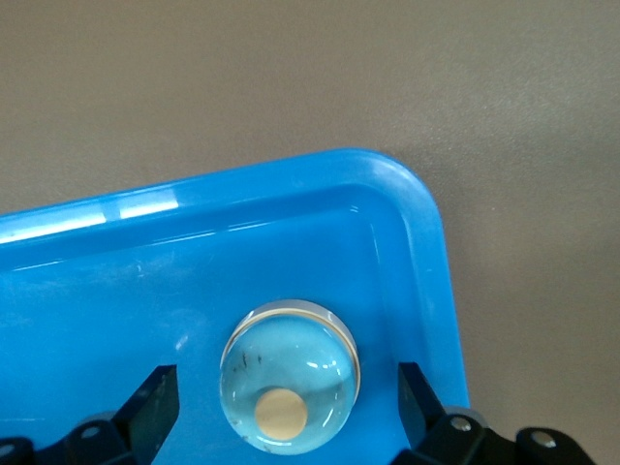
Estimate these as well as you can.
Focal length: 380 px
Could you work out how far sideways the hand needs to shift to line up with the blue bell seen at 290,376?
0.2 cm to the right

